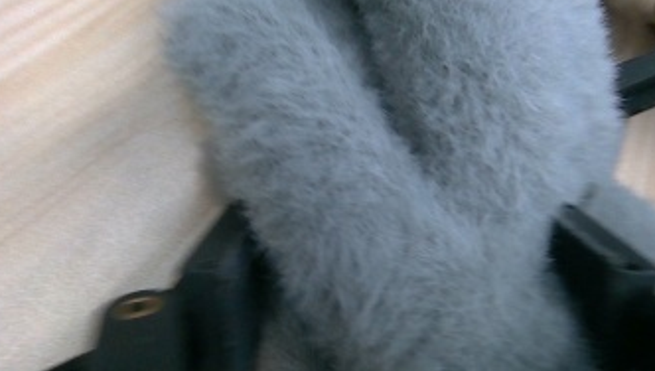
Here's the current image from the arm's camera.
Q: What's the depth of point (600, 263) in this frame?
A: 7.0 centimetres
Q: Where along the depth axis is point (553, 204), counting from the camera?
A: 8.4 centimetres
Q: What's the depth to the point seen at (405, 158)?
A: 8.1 centimetres
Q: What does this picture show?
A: It shows a close-up of a fluffy grey object, like a plush toy, between my black gripper fingers above a pale wood-grain surface.
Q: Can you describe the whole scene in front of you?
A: A soft, furry grey object fills most of the view, with a dark crease running between two of its plump parts. Black parts of my gripper show on either side of it near the bottom, one with a brass-coloured fastener. Behind it is a light surface with a wood-like grain, and the image is rather blurry.
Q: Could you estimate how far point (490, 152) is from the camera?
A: 8.0 centimetres
